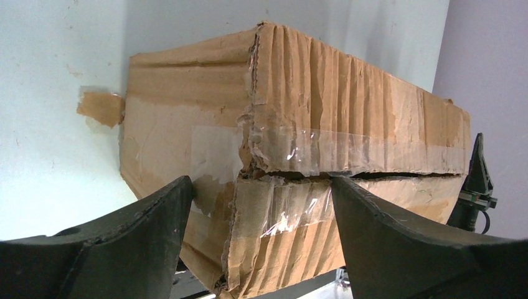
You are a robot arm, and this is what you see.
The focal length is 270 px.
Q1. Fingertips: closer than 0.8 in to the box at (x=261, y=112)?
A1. no

